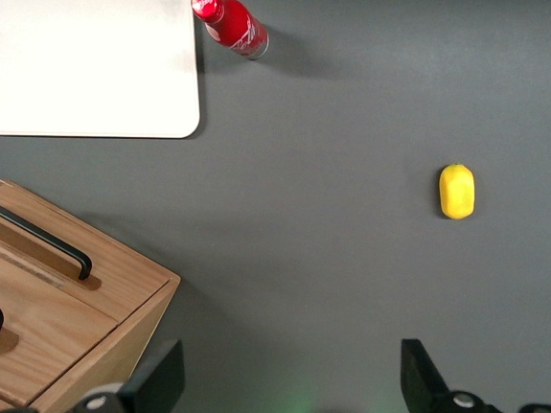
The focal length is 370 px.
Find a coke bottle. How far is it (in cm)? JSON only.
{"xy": [230, 23], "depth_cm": 39.5}
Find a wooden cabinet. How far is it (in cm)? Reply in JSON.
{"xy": [67, 295], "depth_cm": 46.8}
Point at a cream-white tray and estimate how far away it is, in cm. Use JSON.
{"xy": [96, 76], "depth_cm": 55.9}
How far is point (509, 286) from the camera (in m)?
0.606
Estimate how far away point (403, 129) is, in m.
0.551
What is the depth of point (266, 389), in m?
0.694
